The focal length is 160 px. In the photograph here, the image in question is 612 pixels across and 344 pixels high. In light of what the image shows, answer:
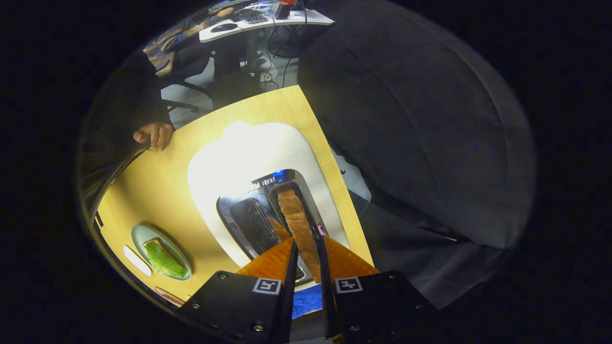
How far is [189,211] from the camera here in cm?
25.9

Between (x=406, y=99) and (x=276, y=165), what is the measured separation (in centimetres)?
49.9

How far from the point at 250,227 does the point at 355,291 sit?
124 millimetres

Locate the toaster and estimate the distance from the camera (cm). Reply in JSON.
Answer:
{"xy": [253, 162], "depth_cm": 14.2}

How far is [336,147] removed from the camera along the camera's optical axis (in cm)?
102.4

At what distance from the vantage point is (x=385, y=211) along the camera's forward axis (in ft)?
2.80

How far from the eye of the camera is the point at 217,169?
0.433 ft

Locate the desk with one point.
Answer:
(158, 186)

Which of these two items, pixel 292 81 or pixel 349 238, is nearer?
pixel 349 238

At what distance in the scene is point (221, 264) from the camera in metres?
0.28

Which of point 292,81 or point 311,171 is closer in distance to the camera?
point 311,171

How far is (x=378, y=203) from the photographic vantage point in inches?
36.82

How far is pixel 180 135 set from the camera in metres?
0.24

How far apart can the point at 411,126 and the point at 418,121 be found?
4.0cm

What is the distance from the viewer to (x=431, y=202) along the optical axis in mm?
502

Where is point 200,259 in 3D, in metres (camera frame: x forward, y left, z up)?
(0.268, 0.278, -0.234)

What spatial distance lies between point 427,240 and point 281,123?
0.75 metres

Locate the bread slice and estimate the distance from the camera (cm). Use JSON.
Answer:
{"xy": [299, 224], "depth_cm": 12.4}

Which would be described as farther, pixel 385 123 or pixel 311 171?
pixel 385 123

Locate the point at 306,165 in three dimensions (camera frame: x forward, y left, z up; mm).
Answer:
(160, 4, 16)
